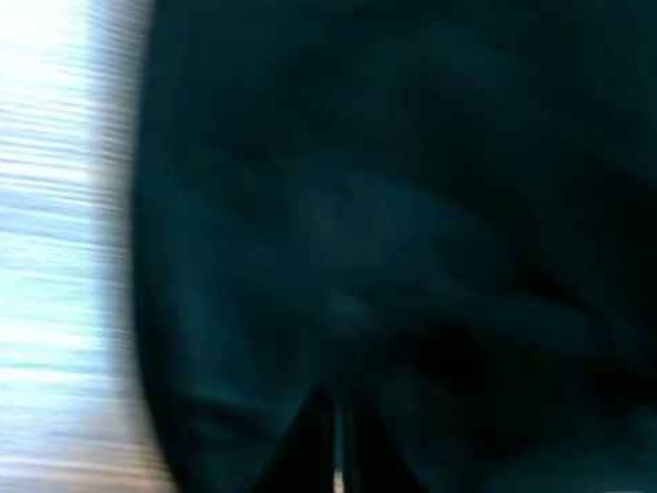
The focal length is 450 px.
Work out how far the spot at (541,385) is from the camera's viewpoint.
About 8.4in
Work out how far the spot at (189,141) is from the camera's viewpoint.
About 6.5in
Work out how far the spot at (590,348) is from the camera's viewpoint.
About 8.2in
Work out how far the spot at (392,321) is from the camera's viewpoint.
About 7.7in
Work out how far the spot at (177,406) is from the camera's viewpoint.
About 8.3in
Work out how far the spot at (71,323) is from the camera's viewpoint.
About 7.6in
What's the distance from my viewpoint to the spot at (80,30)?
About 5.9in
